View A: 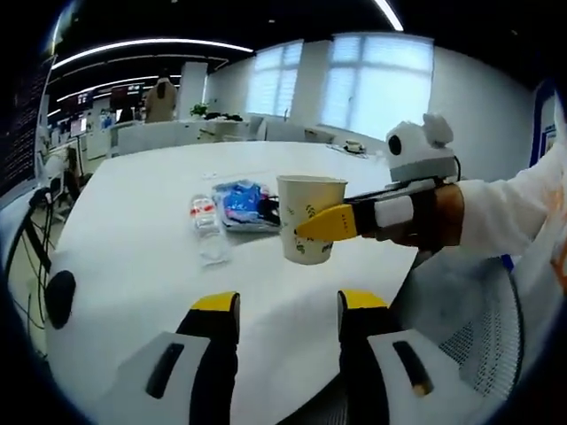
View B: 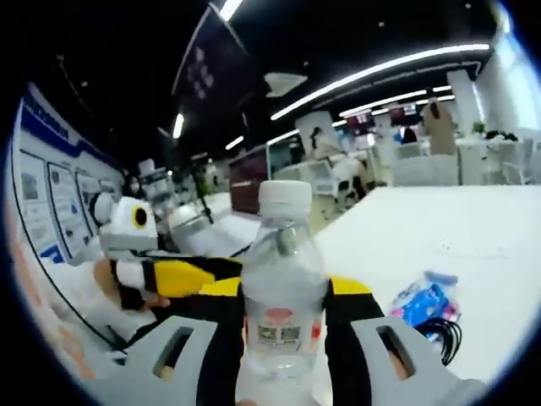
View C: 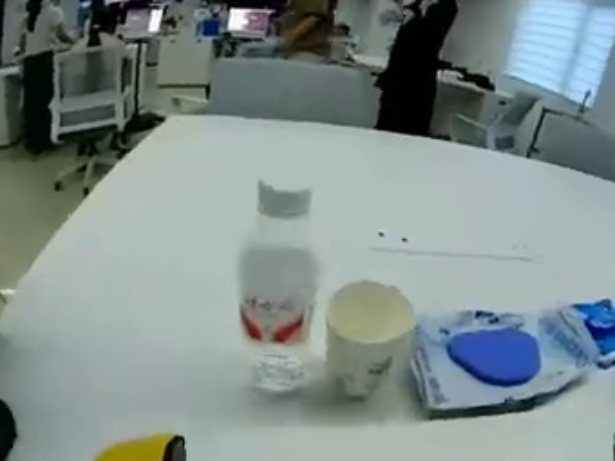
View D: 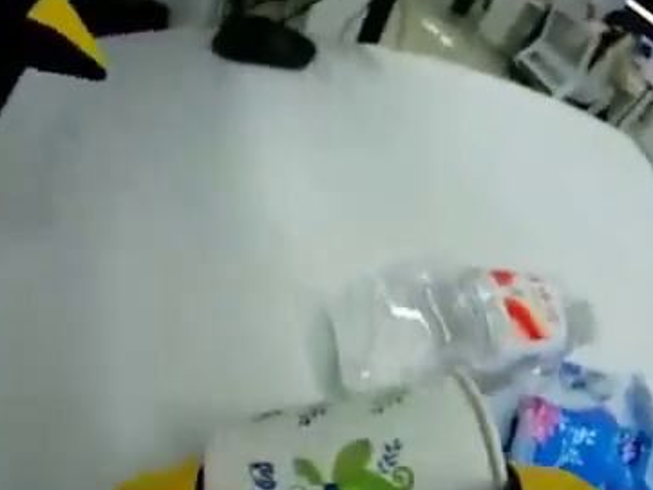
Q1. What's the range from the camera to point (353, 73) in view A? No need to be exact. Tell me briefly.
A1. I'd estimate 7 feet.

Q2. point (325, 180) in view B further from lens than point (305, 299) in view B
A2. yes

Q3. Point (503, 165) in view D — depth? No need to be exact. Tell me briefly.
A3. About 1 foot from the camera.

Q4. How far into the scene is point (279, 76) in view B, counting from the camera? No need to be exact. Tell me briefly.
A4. 9 feet, roughly.

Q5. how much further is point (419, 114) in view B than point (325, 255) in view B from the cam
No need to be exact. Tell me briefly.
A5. It's 5 feet farther away.

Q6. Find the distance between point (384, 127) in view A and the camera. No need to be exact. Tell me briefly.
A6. Maybe 7 feet.

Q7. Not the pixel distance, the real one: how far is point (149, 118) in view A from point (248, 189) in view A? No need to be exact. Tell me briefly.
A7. Just about 9 feet.

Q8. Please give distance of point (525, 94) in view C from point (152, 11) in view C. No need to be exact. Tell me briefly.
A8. Around 11 feet, point to point.

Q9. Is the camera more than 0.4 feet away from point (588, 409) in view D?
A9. yes

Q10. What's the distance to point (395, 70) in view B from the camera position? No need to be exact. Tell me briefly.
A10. The camera is 11 feet from point (395, 70) in view B.

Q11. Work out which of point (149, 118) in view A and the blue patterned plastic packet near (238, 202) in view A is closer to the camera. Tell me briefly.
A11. The blue patterned plastic packet near (238, 202) in view A, it seems.

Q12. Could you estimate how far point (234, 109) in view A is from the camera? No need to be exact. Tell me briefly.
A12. Maybe 15 feet.

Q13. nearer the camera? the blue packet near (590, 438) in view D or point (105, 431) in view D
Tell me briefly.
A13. Looks like point (105, 431) in view D.

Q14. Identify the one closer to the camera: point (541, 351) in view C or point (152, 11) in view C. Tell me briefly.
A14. Point (541, 351) in view C, by the look of it.

